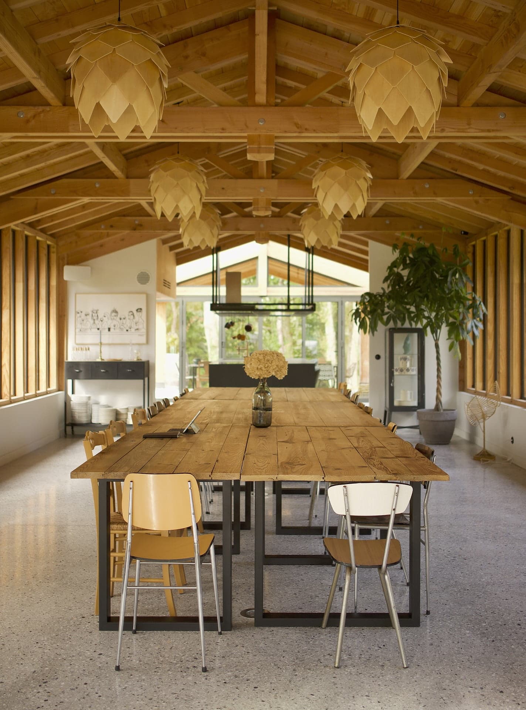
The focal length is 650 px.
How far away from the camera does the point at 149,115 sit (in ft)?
7.27

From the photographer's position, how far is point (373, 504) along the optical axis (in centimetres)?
279

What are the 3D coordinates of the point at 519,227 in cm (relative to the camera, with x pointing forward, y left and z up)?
(729, -290, 143)

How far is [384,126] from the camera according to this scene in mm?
2404

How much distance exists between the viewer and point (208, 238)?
17.3 ft

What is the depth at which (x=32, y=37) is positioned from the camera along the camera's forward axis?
14.3 ft

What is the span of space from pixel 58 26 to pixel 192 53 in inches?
49.1

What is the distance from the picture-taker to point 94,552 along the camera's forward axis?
431 cm

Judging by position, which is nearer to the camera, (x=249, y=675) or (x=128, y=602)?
(x=249, y=675)

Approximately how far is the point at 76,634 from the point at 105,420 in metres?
6.71

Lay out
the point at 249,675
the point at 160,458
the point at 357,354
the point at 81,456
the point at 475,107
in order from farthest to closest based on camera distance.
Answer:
1. the point at 357,354
2. the point at 81,456
3. the point at 475,107
4. the point at 160,458
5. the point at 249,675

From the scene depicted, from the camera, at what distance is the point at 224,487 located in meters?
3.13

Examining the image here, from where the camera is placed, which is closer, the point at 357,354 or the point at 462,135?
the point at 462,135

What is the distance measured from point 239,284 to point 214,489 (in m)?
3.80

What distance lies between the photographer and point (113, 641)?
3035mm

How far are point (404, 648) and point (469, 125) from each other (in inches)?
145

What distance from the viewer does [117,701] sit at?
8.26 feet

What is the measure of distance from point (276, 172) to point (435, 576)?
7.34 metres

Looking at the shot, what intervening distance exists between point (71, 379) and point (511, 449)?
20.4 ft

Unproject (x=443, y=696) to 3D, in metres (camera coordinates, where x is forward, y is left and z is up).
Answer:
(2.57, -0.72, -1.36)

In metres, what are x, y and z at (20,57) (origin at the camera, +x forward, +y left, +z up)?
(4.13, 1.55, 1.90)

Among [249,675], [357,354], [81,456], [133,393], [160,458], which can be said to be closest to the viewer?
[249,675]

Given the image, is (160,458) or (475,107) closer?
(160,458)
